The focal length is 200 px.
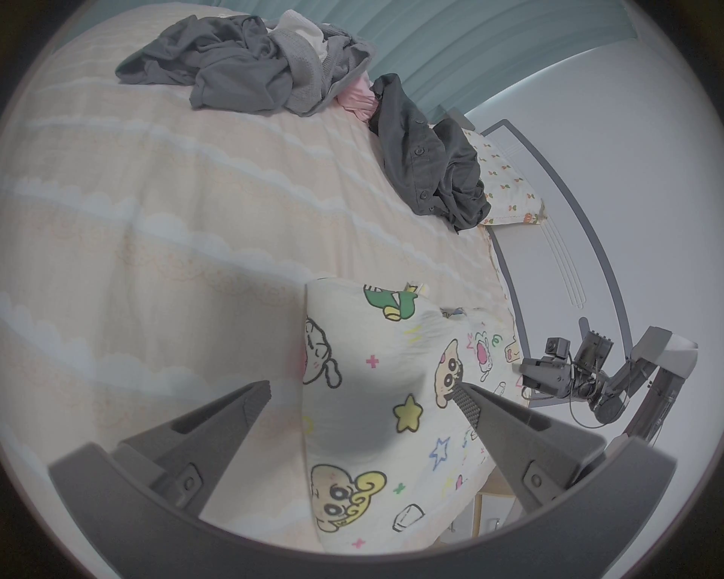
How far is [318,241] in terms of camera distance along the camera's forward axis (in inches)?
5.99

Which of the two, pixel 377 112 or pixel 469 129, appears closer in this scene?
pixel 377 112

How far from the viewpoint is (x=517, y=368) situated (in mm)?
216

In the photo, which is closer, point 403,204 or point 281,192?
point 281,192

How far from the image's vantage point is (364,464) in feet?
0.26

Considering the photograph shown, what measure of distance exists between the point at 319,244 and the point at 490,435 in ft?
0.52

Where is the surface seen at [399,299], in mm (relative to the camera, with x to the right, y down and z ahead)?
(28, 8, 145)

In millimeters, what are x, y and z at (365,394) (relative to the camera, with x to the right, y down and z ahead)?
(2, 57, 98)

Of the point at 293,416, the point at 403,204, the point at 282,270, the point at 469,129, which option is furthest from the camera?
the point at 469,129

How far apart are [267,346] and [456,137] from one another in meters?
0.45

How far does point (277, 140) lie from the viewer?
6.19 inches

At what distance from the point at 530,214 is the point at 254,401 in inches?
40.16

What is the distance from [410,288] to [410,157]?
0.21 m

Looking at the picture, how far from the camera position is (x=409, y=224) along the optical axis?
27.1 cm

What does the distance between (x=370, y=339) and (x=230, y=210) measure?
0.12 m

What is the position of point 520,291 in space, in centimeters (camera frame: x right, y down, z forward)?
(68.4, 0.6, 70.3)

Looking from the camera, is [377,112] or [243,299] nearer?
[243,299]

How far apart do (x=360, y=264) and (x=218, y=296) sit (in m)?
0.12

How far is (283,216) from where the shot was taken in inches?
5.41

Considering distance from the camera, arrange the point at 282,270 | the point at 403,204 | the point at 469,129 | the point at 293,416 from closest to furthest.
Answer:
the point at 293,416, the point at 282,270, the point at 403,204, the point at 469,129

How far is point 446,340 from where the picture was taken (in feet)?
0.47

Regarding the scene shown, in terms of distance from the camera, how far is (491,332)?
0.754ft

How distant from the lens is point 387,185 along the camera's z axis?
27.2cm
